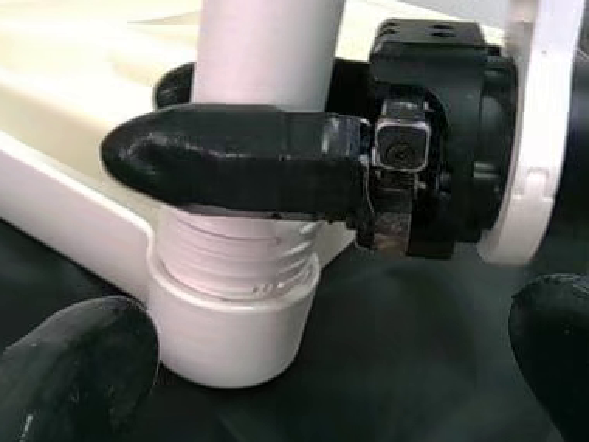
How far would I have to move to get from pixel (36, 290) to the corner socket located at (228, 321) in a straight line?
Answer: ~8.0 cm
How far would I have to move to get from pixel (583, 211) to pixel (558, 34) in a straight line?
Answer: ~4.3 cm
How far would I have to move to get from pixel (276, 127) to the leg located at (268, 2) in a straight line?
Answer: ~3.2 cm
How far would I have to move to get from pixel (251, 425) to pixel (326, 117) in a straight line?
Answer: ~10.0 cm
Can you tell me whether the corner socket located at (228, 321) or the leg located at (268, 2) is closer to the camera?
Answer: the leg
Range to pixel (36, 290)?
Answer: ~22.0 cm
